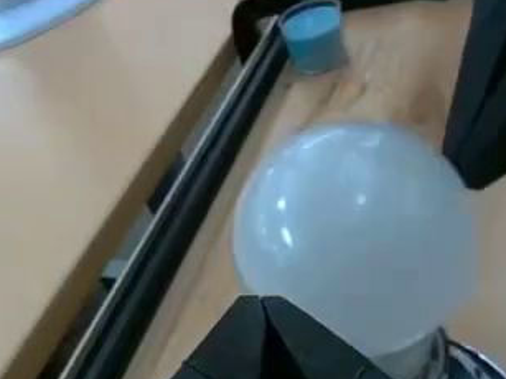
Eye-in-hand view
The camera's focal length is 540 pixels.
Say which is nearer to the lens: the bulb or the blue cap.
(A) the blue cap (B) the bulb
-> B
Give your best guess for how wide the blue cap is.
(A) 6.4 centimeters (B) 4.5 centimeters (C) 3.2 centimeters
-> B
